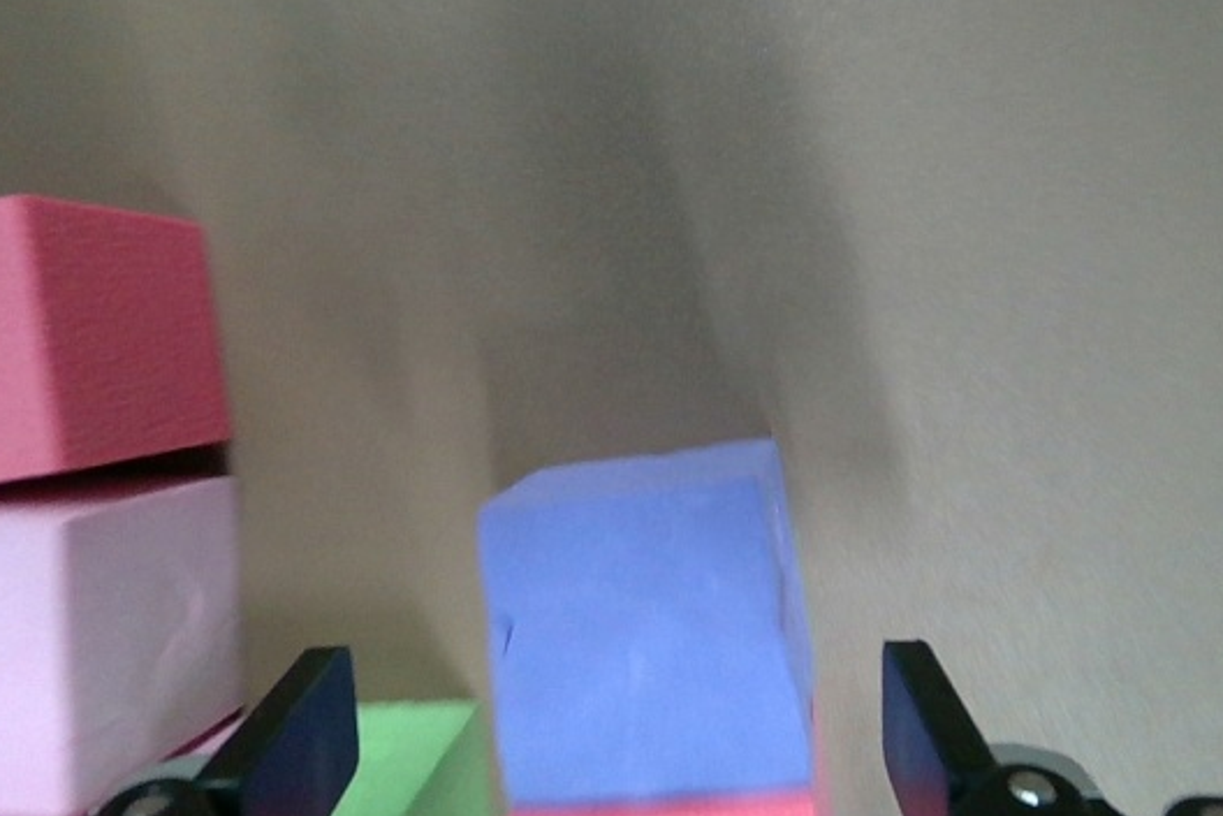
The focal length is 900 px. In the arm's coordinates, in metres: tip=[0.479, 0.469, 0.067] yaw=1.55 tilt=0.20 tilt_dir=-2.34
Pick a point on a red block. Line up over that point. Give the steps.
Red block: pixel (75, 314)
Going straight down, the gripper lands at: (621, 656)
Error right in the image: about -0.124 m
Error up in the image: about 0.065 m
Image right, in the arm's axes = (cos(yaw), sin(yaw)) = (cos(1.55), sin(1.55)) = (0.021, 1.000)
Image up, in the arm's axes = (-sin(yaw), cos(yaw)) = (-1.000, 0.021)
Move = error right * image right + error up * image up = -0.124 * (0.021, 1.000) + 0.065 * (-1.000, 0.021) = (-0.068, -0.123) m
Target = tip + move = (0.479, 0.469) + (-0.068, -0.123) = (0.411, 0.346) m
Distance to move = sqrt((-0.068)^2 + (-0.123)^2) = 0.141 m
Lined up to begin with (within 0.02 m)? 0.141 >= 0.02, so no
